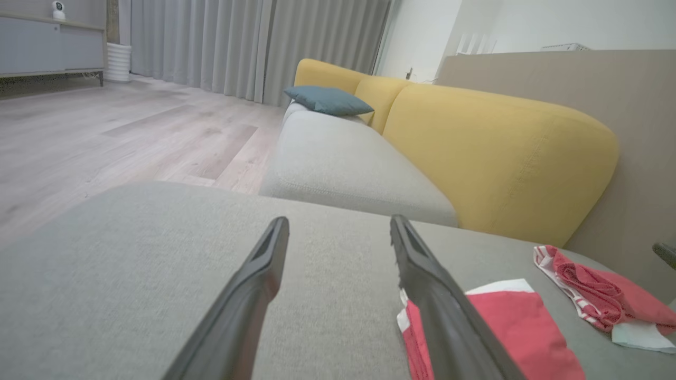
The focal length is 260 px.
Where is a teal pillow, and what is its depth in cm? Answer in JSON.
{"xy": [327, 101], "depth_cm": 163.7}
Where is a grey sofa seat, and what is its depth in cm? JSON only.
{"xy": [339, 168], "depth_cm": 72.5}
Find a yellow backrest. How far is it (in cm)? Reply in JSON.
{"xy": [515, 154], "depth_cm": 64.8}
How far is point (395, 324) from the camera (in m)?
0.264
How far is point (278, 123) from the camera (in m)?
2.619
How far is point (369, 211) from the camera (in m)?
0.670
